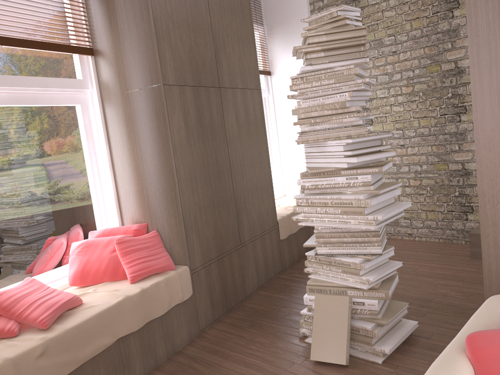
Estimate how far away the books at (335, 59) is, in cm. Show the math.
Edges: (303, 62), (368, 54)
Actual size ≈ 40.7 cm
Apparent size = √((368 − 303)² + (62 − 54)²) = 65 px
Focal length ≈ 430 px
Depth = focal length × actual size ÷ apparent size = 430 × 40.7 ÷ 65 = 269.2 cm
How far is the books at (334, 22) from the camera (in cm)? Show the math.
Edges: (303, 30), (360, 17)
Actual size ≈ 36.1 cm
Apparent size = √((360 − 303)² + (30 − 17)²) = 58 px
Depth = focal length × actual size ÷ apparent size = 430 × 36.1 ÷ 58 = 267.6 cm
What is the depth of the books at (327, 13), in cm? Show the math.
Edges: (300, 19), (360, 11)
Actual size ≈ 37.5 cm
Apparent size = √((360 − 300)² + (19 − 11)²) = 61 px
Depth = focal length × actual size ÷ apparent size = 430 × 37.5 ÷ 61 = 264.3 cm
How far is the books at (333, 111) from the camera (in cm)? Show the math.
Edges: (297, 117), (361, 108)
Actual size ≈ 41.9 cm
Apparent size = √((361 − 297)² + (117 − 108)²) = 65 px
Depth = focal length × actual size ÷ apparent size = 430 × 41.9 ÷ 65 = 277.2 cm
